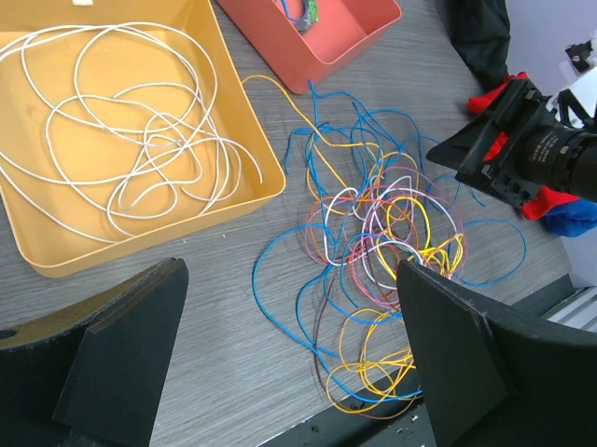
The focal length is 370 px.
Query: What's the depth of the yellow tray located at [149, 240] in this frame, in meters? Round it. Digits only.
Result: 0.26
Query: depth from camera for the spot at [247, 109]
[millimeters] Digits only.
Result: 300
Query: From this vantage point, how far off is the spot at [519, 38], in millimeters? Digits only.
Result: 681
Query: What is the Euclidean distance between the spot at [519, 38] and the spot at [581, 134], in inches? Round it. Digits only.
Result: 19
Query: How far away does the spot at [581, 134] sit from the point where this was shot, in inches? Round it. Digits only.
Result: 12
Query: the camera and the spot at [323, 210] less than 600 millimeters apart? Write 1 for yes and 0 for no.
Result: 1
